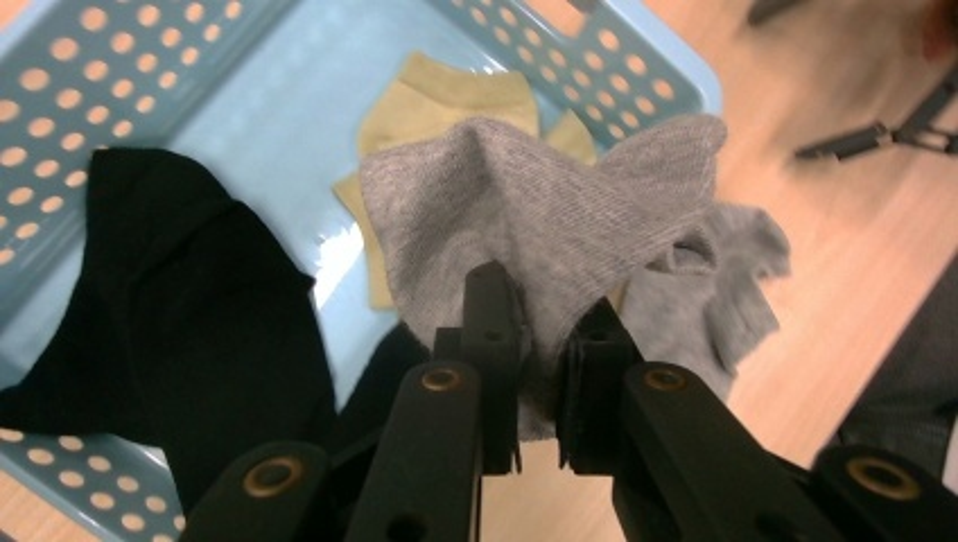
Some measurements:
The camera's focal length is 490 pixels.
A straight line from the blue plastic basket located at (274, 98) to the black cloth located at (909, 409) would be 50.0cm long.
